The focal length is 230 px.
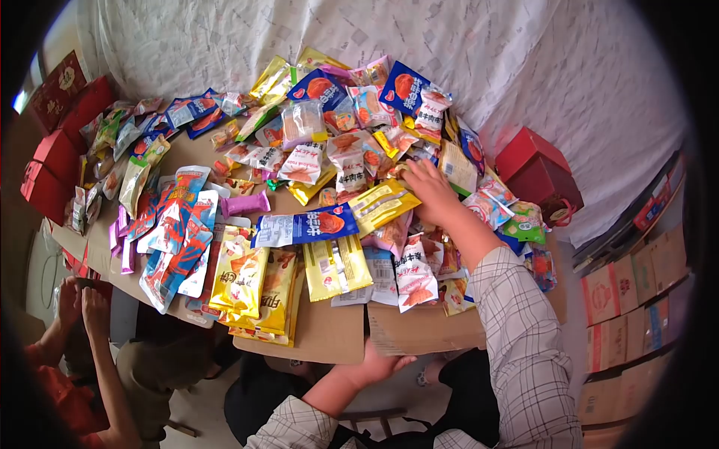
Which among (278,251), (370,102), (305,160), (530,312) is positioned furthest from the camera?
(370,102)

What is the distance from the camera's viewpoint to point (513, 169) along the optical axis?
610 mm

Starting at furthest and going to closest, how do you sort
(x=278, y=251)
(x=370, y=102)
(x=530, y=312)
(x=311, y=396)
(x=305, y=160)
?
(x=370, y=102), (x=305, y=160), (x=278, y=251), (x=311, y=396), (x=530, y=312)

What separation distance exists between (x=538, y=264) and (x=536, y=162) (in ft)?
0.98

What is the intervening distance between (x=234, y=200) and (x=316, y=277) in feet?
0.72

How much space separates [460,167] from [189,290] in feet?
2.07

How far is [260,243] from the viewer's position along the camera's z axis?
0.35 meters

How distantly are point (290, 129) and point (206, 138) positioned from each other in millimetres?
252

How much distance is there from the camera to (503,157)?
675 mm

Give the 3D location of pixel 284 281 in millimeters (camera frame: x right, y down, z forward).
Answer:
(-106, 108, 357)

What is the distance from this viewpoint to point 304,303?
36.9 cm

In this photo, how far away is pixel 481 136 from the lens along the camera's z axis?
64.1cm

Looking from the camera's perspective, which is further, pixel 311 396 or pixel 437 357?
pixel 437 357

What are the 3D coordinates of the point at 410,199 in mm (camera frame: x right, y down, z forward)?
(108, -27, 397)

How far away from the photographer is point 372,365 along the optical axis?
320mm

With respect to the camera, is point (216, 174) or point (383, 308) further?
point (216, 174)

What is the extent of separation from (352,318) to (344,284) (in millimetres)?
78

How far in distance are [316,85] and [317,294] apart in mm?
438

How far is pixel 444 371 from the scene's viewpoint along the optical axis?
600 mm

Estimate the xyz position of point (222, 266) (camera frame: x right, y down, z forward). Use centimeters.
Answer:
(-22.2, 8.9, 35.2)

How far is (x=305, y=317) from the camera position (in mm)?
361

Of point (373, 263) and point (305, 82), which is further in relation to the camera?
point (305, 82)

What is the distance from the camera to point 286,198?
1.532 feet
